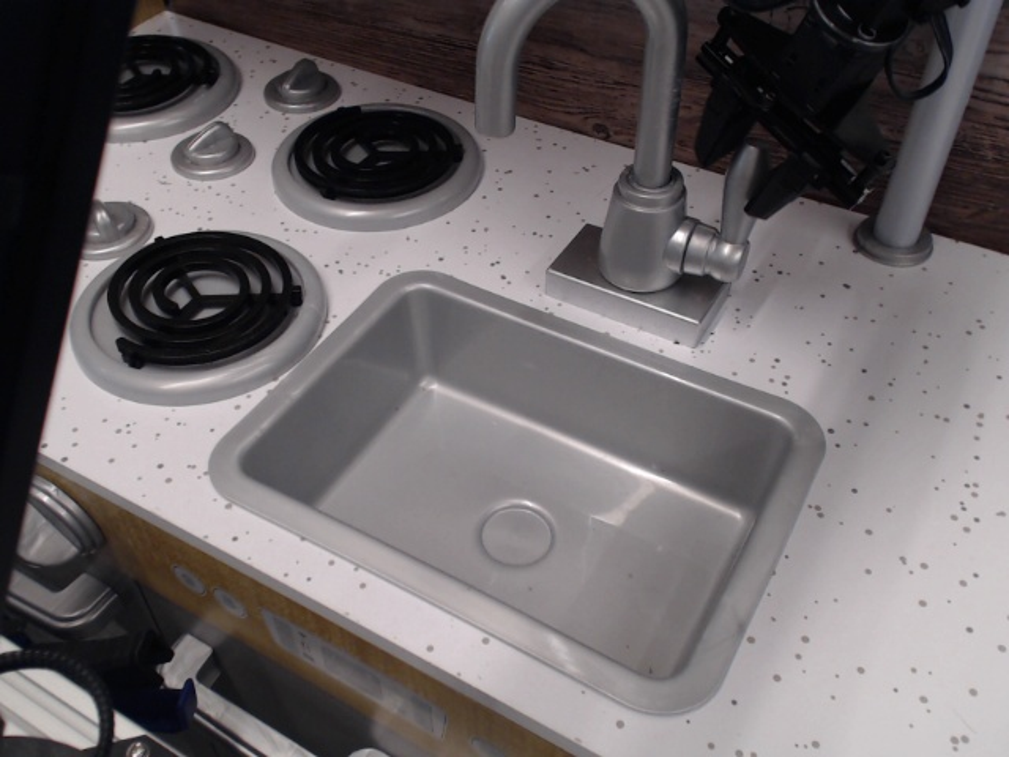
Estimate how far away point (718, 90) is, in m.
0.442
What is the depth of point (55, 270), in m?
0.156
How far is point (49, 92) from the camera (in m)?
0.141
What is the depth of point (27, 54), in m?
0.136
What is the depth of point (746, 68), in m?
0.434
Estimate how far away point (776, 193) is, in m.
0.448
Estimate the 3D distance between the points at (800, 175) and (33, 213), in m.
0.355
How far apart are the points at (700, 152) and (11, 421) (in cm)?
37.8
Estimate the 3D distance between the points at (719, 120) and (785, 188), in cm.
4.5
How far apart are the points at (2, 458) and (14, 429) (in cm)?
0.6
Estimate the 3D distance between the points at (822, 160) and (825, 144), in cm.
0.7
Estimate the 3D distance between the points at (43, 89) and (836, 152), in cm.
35.9
